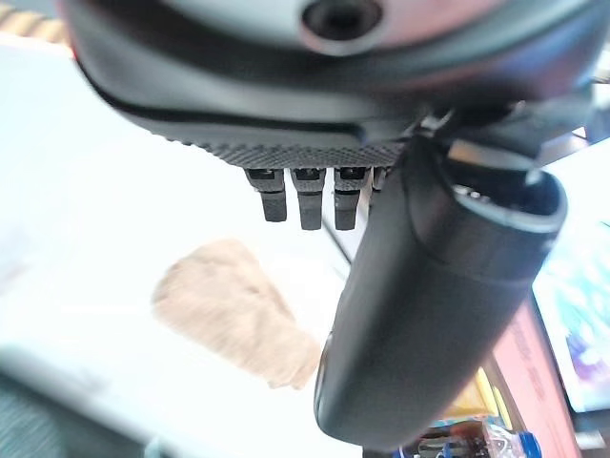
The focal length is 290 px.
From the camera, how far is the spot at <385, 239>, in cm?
6.5 centimetres
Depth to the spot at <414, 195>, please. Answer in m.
0.057 metres
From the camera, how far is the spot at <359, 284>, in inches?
3.0 inches
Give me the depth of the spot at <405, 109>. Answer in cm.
5.4 centimetres
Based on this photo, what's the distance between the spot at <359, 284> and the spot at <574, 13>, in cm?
6.3 centimetres
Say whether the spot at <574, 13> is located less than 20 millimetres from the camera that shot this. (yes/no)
no
